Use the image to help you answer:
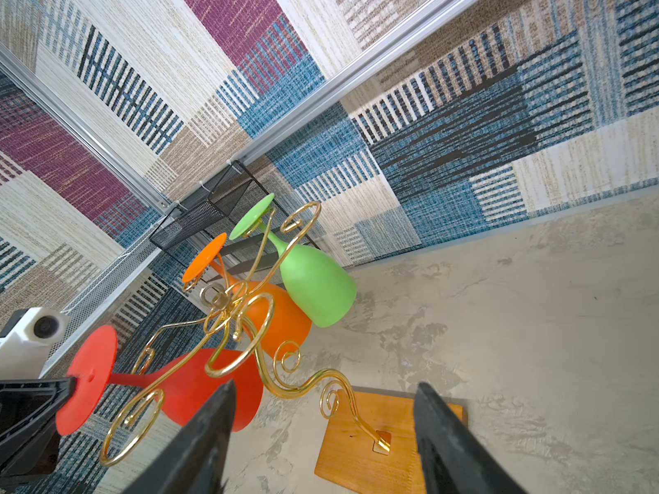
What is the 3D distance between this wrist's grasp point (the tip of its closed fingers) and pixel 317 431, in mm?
474

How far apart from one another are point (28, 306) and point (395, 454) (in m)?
0.786

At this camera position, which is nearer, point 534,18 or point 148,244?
point 534,18

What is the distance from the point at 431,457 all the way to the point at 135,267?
85.1 centimetres

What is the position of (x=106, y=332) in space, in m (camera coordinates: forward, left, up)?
(0.229, 0.187, -0.067)

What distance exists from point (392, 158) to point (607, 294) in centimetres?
37.6

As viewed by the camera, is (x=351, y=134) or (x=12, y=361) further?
(x=351, y=134)

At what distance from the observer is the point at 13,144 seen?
0.628 meters

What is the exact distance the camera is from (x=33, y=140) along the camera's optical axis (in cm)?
65.8

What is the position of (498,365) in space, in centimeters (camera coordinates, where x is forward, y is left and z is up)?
(39.3, -23.5, -15.4)

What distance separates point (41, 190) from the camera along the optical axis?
0.649 m

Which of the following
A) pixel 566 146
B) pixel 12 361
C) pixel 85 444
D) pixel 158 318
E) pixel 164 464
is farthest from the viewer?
pixel 158 318

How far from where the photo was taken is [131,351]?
2.354ft

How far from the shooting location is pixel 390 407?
423mm

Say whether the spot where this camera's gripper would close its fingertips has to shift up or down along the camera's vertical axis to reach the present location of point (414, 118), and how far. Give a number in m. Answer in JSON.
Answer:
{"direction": "up", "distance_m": 0.263}

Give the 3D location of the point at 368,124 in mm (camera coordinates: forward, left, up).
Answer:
(524, -73, 217)

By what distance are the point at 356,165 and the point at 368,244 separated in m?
0.211

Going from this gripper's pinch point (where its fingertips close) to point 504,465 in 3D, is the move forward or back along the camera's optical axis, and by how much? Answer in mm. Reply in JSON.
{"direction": "forward", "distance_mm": 229}

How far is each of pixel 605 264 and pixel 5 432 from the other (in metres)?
0.671

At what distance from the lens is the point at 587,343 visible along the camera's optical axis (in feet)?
1.155

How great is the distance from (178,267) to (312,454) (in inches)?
25.41

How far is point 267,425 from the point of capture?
0.571 m

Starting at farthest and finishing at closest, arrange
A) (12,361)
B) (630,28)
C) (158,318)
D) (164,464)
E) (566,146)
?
(158,318), (566,146), (630,28), (12,361), (164,464)

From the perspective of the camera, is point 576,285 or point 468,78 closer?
point 576,285

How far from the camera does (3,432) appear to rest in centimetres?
21.9

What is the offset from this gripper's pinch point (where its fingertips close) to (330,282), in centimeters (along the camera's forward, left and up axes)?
(27.2, -0.3, 0.6)

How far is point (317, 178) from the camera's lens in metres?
0.641
